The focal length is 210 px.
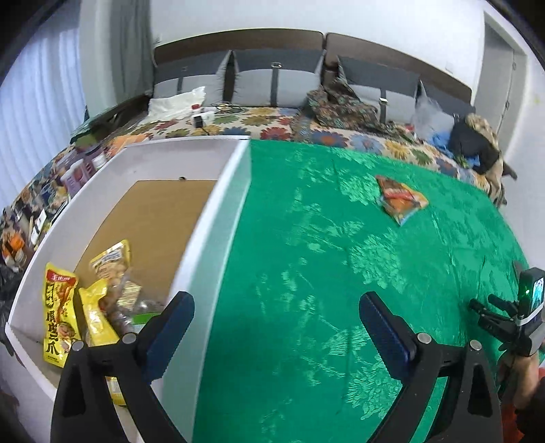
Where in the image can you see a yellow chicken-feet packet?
(59, 317)

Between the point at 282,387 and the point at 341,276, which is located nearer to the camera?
the point at 282,387

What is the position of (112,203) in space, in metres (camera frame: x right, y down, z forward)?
(-0.385, -0.050, 0.401)

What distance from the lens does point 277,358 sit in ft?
0.706

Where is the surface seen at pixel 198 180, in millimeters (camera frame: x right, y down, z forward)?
(-172, -97, 464)

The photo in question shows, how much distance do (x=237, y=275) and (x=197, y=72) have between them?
4.671 ft

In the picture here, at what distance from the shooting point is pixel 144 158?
445 millimetres

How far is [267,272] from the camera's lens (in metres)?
0.303

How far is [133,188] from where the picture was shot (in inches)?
17.66

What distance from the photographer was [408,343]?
0.061 meters

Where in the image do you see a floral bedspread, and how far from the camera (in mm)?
(238, 124), 945 mm

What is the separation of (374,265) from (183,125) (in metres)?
1.114

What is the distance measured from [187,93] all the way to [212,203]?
126.7cm

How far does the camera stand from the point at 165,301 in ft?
0.851

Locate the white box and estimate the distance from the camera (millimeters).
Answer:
(218, 218), 258 millimeters

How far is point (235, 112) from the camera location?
111.4 centimetres

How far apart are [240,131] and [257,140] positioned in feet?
1.017

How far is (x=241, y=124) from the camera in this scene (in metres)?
0.953

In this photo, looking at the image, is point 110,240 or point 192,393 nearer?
point 192,393

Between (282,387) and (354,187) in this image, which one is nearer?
(282,387)
